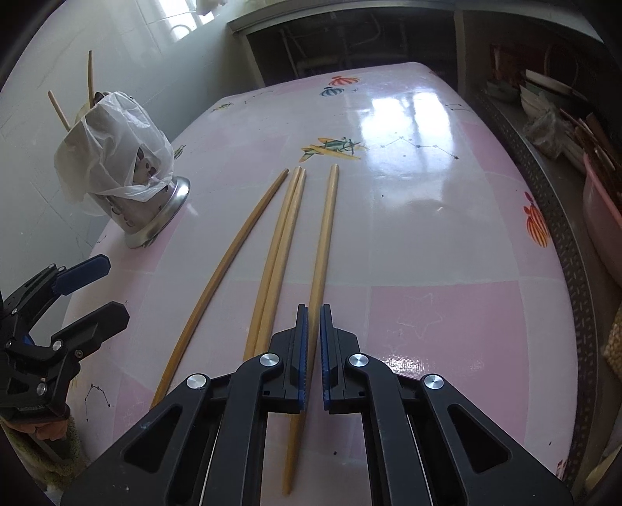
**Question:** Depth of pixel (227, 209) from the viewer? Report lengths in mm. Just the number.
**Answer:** 212

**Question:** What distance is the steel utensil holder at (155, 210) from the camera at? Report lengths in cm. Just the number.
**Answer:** 22.2

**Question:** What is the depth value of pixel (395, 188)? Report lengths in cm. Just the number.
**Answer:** 17.3

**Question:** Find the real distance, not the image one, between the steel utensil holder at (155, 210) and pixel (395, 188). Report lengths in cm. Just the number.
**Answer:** 24.9

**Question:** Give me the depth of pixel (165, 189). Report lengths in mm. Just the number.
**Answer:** 226

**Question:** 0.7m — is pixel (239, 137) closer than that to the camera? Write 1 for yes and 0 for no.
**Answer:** 1

